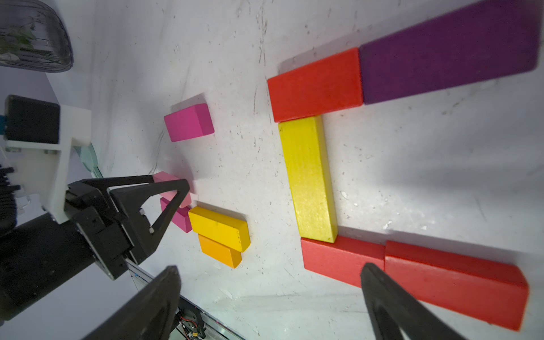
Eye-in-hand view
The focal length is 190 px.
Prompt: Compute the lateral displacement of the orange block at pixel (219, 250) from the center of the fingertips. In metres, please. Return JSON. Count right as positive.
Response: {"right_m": -0.063}

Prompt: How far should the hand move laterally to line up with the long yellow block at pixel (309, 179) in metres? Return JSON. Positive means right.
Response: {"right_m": 0.029}

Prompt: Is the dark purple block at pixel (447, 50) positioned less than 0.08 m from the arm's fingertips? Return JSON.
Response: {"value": false}

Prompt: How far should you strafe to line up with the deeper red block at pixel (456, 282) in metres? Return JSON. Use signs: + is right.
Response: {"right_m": 0.106}

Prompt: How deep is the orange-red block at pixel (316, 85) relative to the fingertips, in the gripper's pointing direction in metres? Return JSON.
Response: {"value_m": 0.062}

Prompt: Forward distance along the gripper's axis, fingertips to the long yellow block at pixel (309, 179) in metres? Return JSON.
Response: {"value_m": 0.058}

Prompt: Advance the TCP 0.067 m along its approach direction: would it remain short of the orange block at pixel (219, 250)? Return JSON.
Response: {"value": true}

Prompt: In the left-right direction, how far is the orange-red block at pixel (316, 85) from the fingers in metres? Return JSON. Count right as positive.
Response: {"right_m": 0.028}

